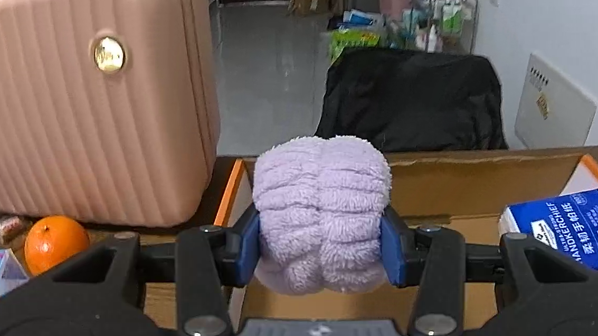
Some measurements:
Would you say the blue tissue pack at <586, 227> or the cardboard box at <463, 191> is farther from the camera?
cardboard box

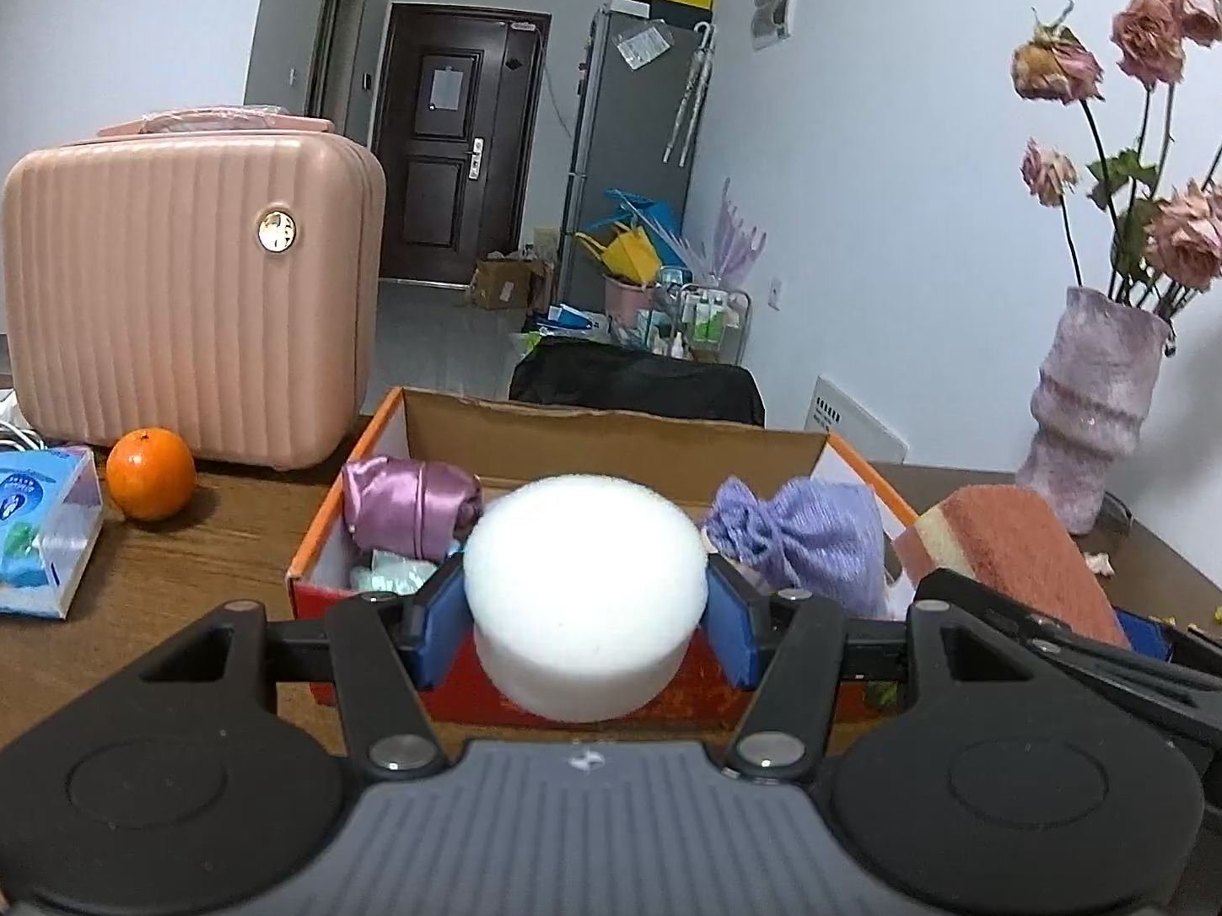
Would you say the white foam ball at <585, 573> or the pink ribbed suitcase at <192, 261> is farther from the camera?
pink ribbed suitcase

